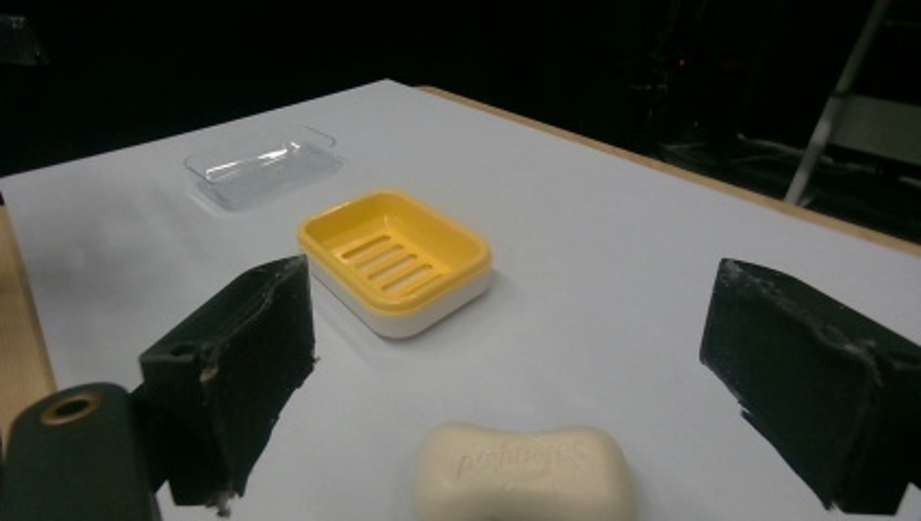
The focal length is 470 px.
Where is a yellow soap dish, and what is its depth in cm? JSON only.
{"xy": [396, 259], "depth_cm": 35.1}
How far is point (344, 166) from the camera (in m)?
0.507
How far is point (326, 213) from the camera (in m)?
0.355
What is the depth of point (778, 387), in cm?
7.3
